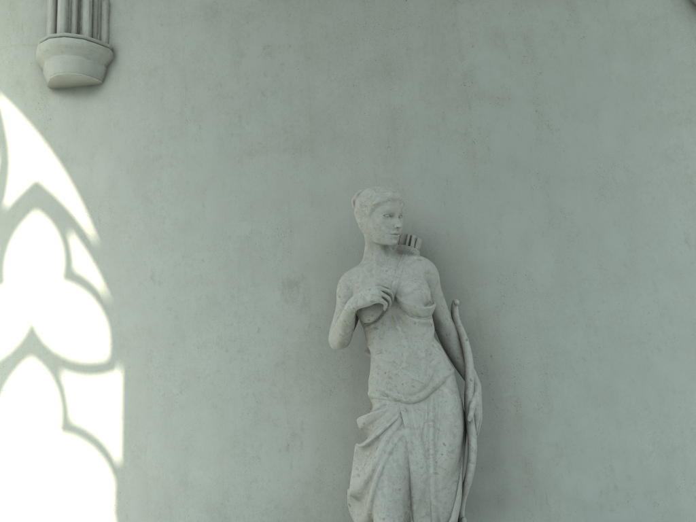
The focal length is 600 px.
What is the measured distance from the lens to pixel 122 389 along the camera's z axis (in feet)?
13.2

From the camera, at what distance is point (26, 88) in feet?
14.6

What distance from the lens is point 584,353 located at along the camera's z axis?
12.3 ft

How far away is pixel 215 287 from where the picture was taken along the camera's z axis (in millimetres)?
4068

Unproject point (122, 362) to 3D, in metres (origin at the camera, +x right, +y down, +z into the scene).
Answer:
(-1.52, 0.68, 4.05)

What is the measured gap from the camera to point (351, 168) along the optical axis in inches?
162

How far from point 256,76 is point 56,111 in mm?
1497

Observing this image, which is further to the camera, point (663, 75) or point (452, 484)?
point (663, 75)

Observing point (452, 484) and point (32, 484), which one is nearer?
point (452, 484)

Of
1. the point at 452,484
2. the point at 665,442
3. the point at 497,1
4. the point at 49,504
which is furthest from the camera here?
the point at 497,1

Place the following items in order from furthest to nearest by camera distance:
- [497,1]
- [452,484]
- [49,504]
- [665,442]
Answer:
[497,1] > [49,504] > [665,442] > [452,484]

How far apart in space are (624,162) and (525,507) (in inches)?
89.4

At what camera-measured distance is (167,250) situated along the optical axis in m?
4.14

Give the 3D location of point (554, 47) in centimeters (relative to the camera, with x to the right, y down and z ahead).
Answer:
(140, -145, 410)

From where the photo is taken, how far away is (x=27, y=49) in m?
4.51

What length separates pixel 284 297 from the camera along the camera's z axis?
401cm

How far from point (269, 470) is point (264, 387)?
51 cm

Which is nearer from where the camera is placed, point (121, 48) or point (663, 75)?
point (663, 75)

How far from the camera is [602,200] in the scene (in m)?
3.91

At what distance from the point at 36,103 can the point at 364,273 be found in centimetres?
283

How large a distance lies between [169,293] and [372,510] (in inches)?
77.1

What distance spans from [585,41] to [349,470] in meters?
3.25

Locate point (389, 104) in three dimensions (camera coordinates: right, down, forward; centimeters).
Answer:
(29, -108, 416)
